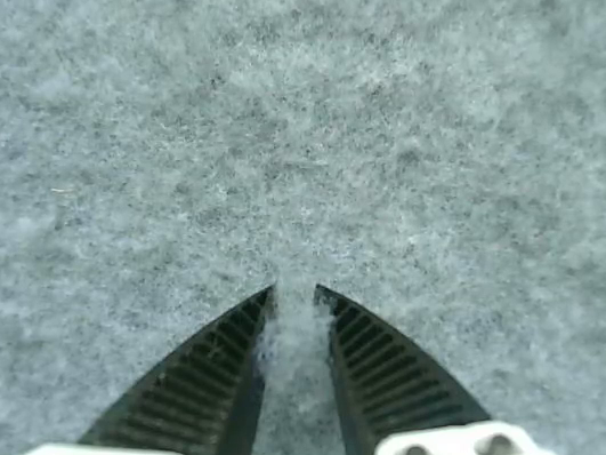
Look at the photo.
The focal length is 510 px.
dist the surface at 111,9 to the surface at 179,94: 30 millimeters
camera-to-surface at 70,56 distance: 141 millimeters
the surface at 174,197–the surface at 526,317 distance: 93 millimeters
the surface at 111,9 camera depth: 140 millimeters
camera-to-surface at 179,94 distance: 137 millimeters
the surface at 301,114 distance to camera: 133 millimeters
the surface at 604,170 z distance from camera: 124 millimeters
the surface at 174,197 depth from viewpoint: 136 millimeters
